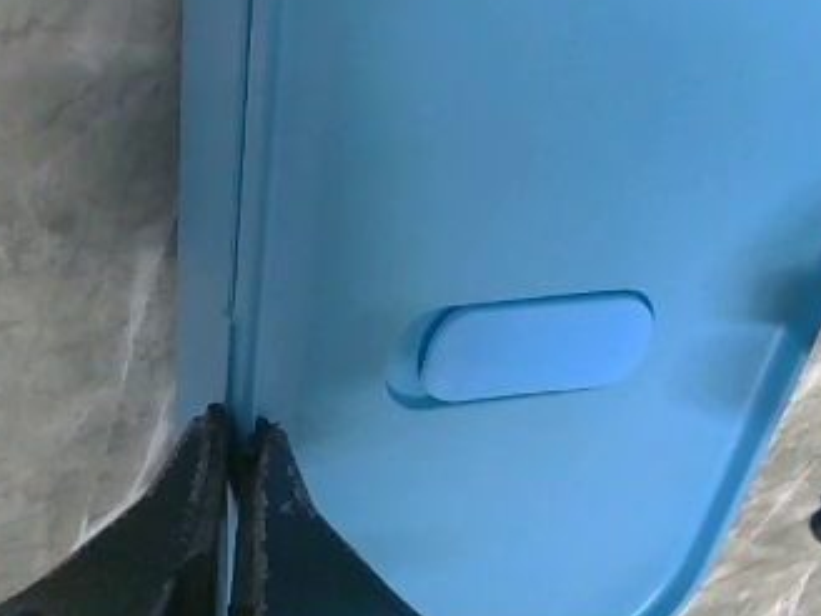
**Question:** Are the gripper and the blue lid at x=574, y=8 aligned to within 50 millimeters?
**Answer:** No

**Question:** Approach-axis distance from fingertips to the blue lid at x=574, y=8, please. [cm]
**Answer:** 2.9 centimeters

